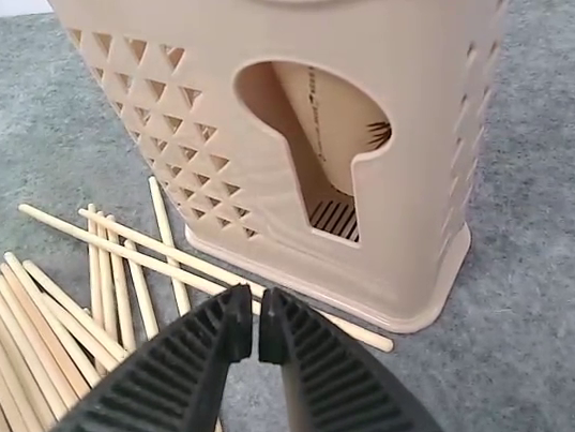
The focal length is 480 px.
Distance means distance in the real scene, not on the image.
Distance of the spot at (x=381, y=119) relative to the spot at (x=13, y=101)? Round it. roughly 0.38 m
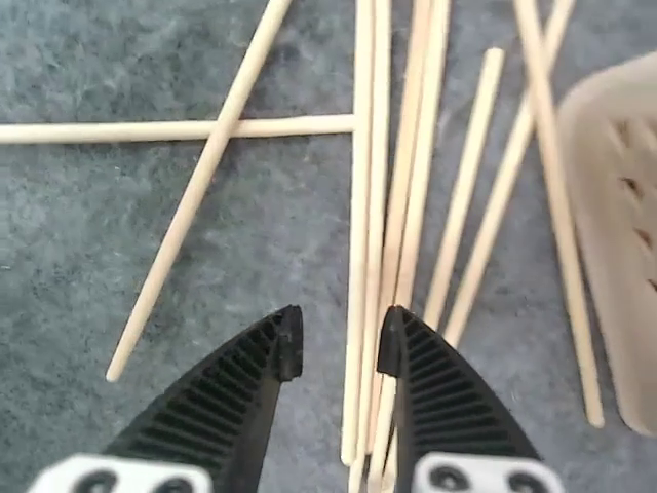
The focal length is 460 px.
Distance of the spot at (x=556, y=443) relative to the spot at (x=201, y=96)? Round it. roughly 0.19 m
